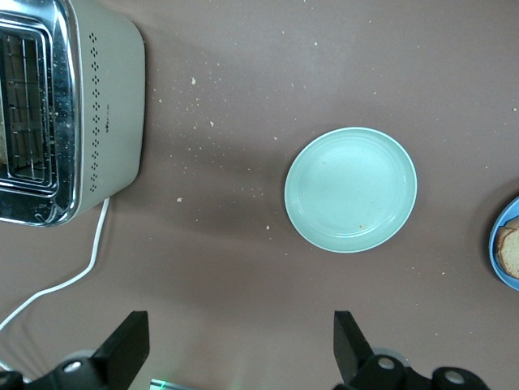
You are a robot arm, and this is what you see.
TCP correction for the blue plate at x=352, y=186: 5.9 in right / 2.1 in up.
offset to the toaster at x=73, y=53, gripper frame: 6.4 in left / 7.2 in up / 5.4 in forward.
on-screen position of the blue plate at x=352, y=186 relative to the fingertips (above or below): Above.
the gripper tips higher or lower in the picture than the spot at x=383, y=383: Higher.
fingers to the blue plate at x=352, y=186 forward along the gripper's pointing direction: 13.1 in.
